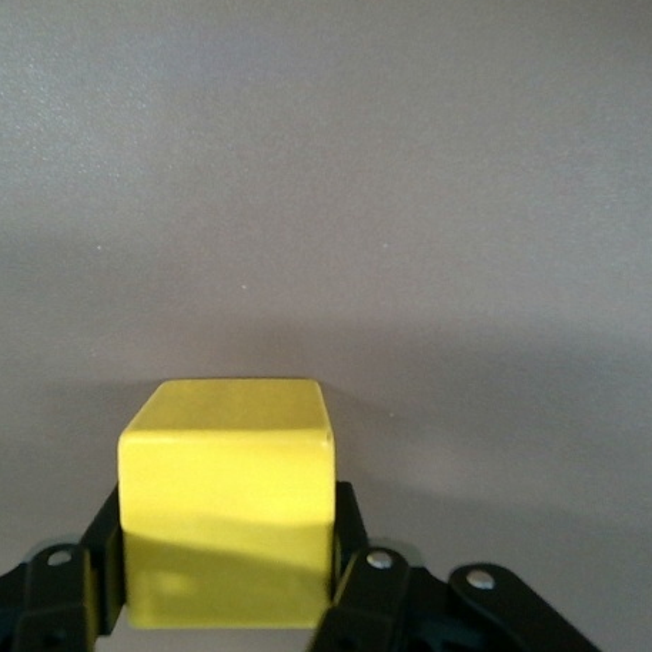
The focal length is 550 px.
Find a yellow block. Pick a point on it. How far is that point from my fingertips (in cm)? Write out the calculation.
Where the fingertips would meet: pixel (238, 512), depth: about 16.4 cm
Yellow block: pixel (224, 458), depth: about 13.0 cm
Forward = object depth - fingertip depth = 13.0 - 16.4 = -3.4 cm
Right of the fingertips: about -0.1 cm
Down from the fingertips: about -2.5 cm
Distance = sqrt(forward^2 + right^2 + down^2) = sqrt((-3.4)^2 + (-0.1)^2 + (-2.5)^2) = 4.2 cm
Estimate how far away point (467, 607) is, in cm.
10.0
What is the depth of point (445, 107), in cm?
16.3
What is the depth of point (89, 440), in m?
0.179
